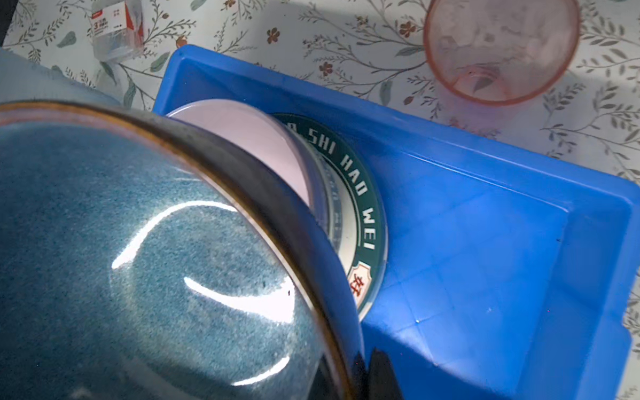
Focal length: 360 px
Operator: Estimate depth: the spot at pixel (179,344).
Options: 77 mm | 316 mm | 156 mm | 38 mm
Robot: 156 mm
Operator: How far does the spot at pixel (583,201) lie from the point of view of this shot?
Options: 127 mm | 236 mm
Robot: 236 mm
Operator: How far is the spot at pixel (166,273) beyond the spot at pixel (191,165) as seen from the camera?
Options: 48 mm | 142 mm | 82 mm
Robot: 82 mm
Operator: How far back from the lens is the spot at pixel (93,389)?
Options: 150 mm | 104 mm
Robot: 150 mm
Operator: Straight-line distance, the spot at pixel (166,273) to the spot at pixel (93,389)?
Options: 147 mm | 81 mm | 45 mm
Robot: 45 mm
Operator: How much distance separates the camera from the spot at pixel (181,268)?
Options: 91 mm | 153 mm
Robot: 153 mm
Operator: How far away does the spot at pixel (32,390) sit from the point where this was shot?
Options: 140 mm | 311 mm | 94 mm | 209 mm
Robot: 140 mm
